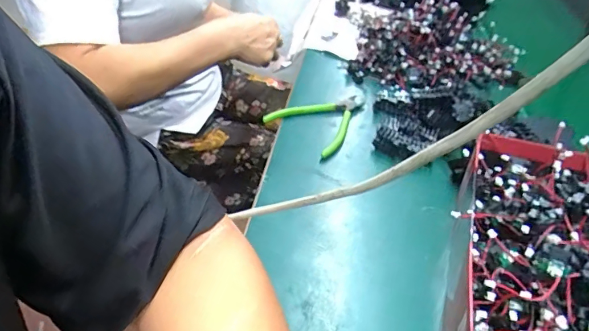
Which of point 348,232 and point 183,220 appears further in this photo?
point 348,232

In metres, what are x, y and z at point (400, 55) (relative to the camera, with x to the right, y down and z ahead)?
(0.160, -0.167, 0.652)

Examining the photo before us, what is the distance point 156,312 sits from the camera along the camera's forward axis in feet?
0.942

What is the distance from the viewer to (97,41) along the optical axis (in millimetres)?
539

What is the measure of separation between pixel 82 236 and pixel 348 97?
0.444 metres

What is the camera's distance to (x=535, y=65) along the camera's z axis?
0.645 metres

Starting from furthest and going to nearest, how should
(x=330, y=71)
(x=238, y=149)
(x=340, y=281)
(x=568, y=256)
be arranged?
(x=238, y=149)
(x=330, y=71)
(x=340, y=281)
(x=568, y=256)

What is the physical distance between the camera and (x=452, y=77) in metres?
0.667

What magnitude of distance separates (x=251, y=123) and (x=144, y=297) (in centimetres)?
62.7

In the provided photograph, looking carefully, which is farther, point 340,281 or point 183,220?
point 340,281

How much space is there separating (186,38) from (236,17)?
123 mm

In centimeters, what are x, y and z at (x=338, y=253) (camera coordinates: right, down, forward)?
(4.3, 8.6, 41.7)

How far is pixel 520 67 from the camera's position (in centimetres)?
64.9

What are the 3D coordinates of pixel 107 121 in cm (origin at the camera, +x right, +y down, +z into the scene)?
(-12.4, -2.9, 28.5)

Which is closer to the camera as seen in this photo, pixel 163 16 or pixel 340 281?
pixel 340 281

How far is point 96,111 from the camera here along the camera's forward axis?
11.04 inches

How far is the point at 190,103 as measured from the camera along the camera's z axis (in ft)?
2.621

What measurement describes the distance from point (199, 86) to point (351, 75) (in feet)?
0.976

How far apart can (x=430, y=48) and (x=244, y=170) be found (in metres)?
0.427

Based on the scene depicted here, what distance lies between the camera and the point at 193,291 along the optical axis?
290mm

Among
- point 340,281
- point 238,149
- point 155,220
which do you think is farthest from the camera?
point 238,149

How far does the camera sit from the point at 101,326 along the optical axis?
0.963 ft

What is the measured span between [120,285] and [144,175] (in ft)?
0.244
